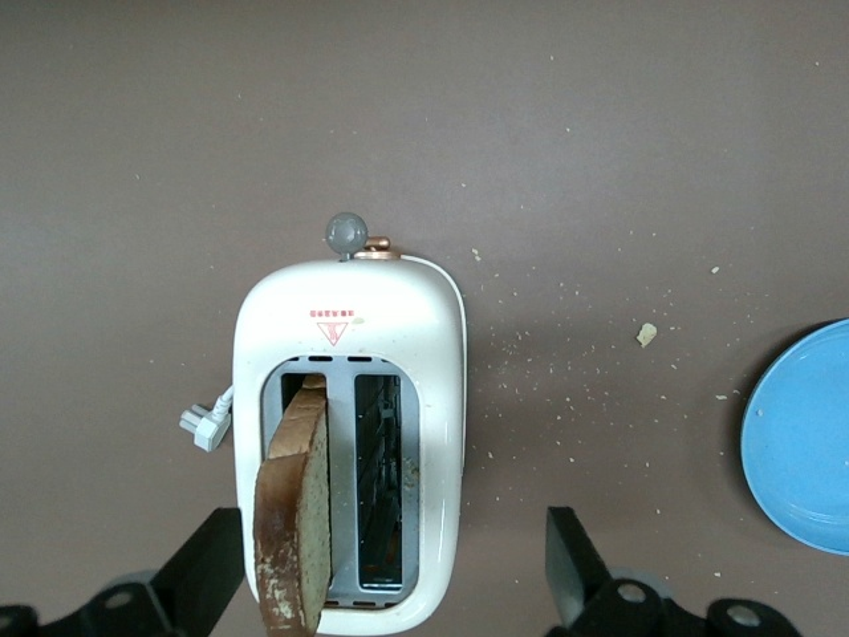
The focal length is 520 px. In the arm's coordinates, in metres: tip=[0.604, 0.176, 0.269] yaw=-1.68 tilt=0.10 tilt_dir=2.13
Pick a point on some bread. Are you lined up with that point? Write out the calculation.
Bread: pixel (289, 496)
Where the gripper would land: (426, 406)
Gap right in the image ≈ -0.054 m
Gap up in the image ≈ -0.020 m
Image right, in the arm's axes = (cos(yaw), sin(yaw)) = (cos(-1.68), sin(-1.68)) = (-0.109, -0.994)
Image up, in the arm's axes = (-sin(yaw), cos(yaw)) = (0.994, -0.109)
Move = gap right · image right + gap up · image up = -0.054 · (-0.109, -0.994) + (-0.020) · (0.994, -0.109) = (-0.014, 0.056) m
Goal = tip + move = (0.604, 0.176) + (-0.014, 0.056) = (0.590, 0.232) m
Distance to move = √((-0.014)² + 0.056²) = 0.058 m
Lined up (within 0.02 m)? 0.058 ≥ 0.02, so no
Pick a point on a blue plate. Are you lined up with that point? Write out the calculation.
Blue plate: pixel (797, 412)
Where the gripper would land: (426, 406)
Gap right in the image ≈ 0.296 m
Gap up in the image ≈ -0.055 m
Image right, in the arm's axes = (cos(yaw), sin(yaw)) = (cos(-1.68), sin(-1.68)) = (-0.109, -0.994)
Image up, in the arm's axes = (-sin(yaw), cos(yaw)) = (0.994, -0.109)
Move = gap right · image right + gap up · image up = 0.296 · (-0.109, -0.994) + (-0.055) · (0.994, -0.109) = (-0.087, -0.288) m
Goal = tip + move = (0.604, 0.176) + (-0.087, -0.288) = (0.517, -0.112) m
Distance to move = √((-0.087)² + (-0.288)²) = 0.301 m
Lined up (within 0.02 m)? 0.301 ≥ 0.02, so no
